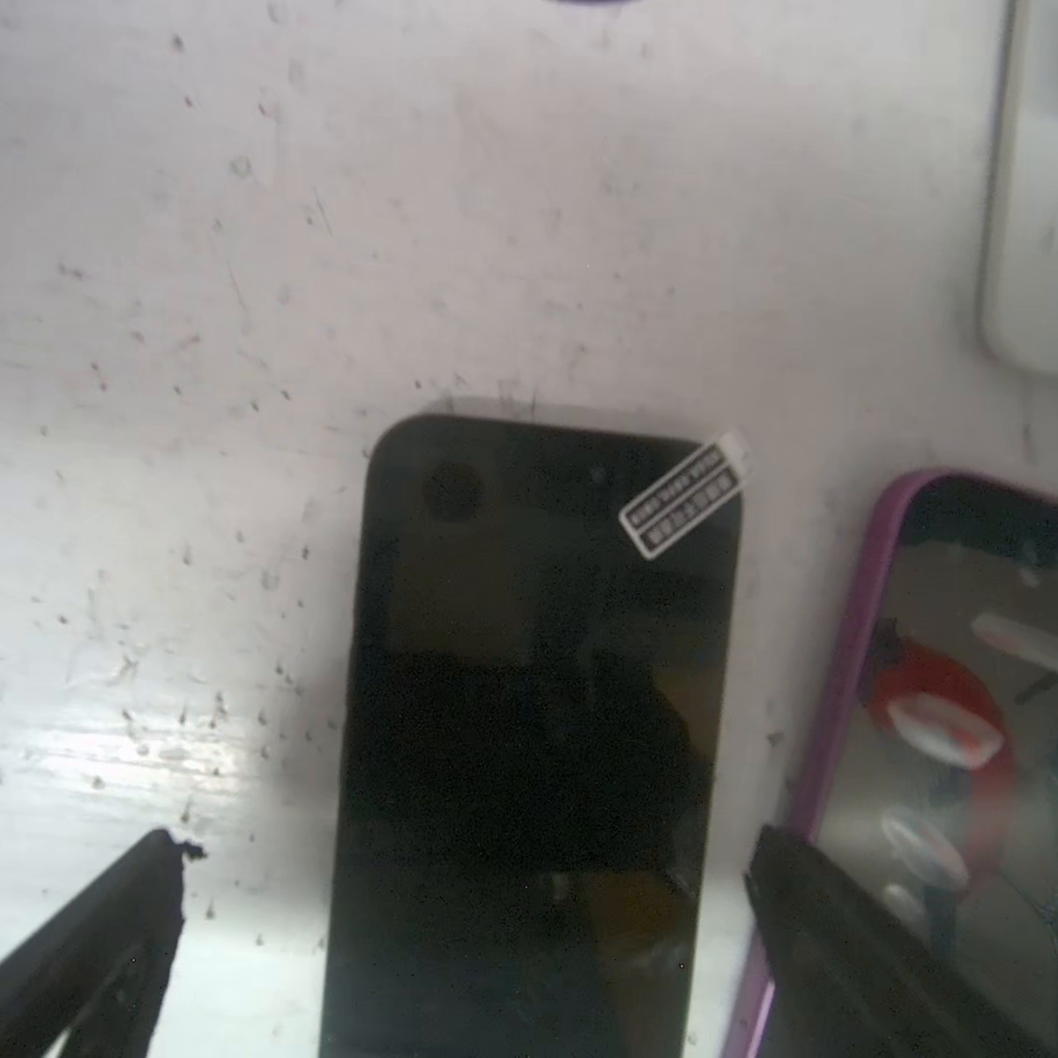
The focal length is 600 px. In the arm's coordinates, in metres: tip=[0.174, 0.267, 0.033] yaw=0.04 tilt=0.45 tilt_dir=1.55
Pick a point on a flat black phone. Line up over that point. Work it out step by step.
Flat black phone: at (538, 686)
Spot straight below the gripper: (465, 794)
Gap right in the image ≈ 0.014 m
Gap up in the image ≈ 0.019 m
Image right, in the arm's axes = (cos(yaw), sin(yaw)) = (cos(0.04), sin(0.04)) = (0.999, 0.040)
Image up, in the arm's axes = (-sin(yaw), cos(yaw)) = (-0.040, 0.999)
Move = gap right × image right + gap up × image up = 0.014 × (0.999, 0.040) + 0.019 × (-0.040, 0.999) = (0.013, 0.020) m
New position = tip + move = (0.174, 0.267) + (0.013, 0.020) = (0.187, 0.287) m
Distance to move = √(0.013² + 0.020²) = 0.024 m
Lined up to begin with (within 0.02 m)? 0.024 ≥ 0.02, so no
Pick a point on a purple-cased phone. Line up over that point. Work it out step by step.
Purple-cased phone: at (1005, 733)
Spot straight below the gripper: (465, 794)
Gap right in the image ≈ 0.107 m
Gap up in the image ≈ 0.009 m
Image right, in the arm's axes = (cos(yaw), sin(yaw)) = (cos(0.04), sin(0.04)) = (0.999, 0.040)
Image up, in the arm's axes = (-sin(yaw), cos(yaw)) = (-0.040, 0.999)
Move = gap right × image right + gap up × image up = 0.107 × (0.999, 0.040) + 0.009 × (-0.040, 0.999) = (0.107, 0.013) m
New position = tip + move = (0.174, 0.267) + (0.107, 0.013) = (0.281, 0.280) m
Distance to move = √(0.107² + 0.013²) = 0.108 m
Lined up to begin with (within 0.02 m)? 0.108 ≥ 0.02, so no
